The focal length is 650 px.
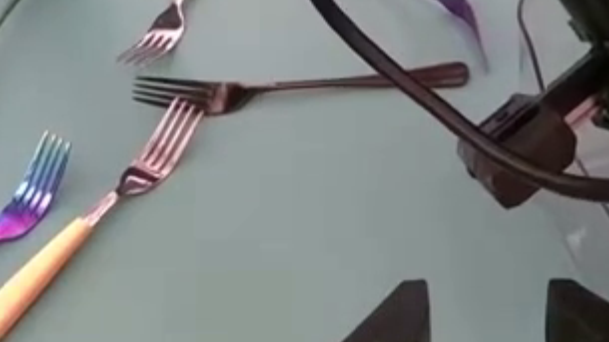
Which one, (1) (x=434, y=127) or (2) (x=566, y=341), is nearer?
(2) (x=566, y=341)

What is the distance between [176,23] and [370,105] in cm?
15.8

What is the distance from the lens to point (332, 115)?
0.414 metres

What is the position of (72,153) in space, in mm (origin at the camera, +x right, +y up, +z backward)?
(-139, 10, -431)

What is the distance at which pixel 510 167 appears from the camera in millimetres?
204

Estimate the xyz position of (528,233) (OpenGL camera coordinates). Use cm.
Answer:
(12.4, -3.4, -34.4)

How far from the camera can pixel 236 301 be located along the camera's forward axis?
35.4 cm

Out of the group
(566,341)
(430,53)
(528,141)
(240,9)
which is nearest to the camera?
(566,341)

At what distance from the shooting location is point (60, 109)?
0.453 metres

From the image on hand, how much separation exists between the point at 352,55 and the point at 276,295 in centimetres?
17.5

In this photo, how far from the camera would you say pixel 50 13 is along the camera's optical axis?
0.508 meters

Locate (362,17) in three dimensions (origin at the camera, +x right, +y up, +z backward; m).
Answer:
(0.042, 0.107, -0.460)

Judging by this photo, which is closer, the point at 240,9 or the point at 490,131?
the point at 490,131

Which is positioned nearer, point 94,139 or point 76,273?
point 76,273

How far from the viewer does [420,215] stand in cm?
36.3

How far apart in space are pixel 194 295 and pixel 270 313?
0.044 m

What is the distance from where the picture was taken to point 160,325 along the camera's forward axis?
354 mm

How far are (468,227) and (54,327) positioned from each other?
228 mm

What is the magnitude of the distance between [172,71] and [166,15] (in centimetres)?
5.3

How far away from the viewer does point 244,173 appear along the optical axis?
1.314 feet

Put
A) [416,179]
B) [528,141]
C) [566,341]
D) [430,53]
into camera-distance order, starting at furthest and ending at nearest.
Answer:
[430,53] > [416,179] > [528,141] > [566,341]

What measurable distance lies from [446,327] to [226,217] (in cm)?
14.1

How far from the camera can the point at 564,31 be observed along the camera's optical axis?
1.378 feet
